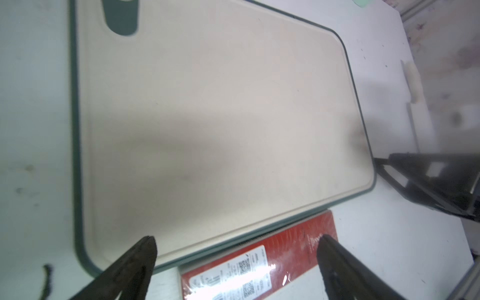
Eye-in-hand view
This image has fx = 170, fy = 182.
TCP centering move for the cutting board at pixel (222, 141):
1.7cm left, then 1.2cm up
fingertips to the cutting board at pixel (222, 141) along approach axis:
10.2cm
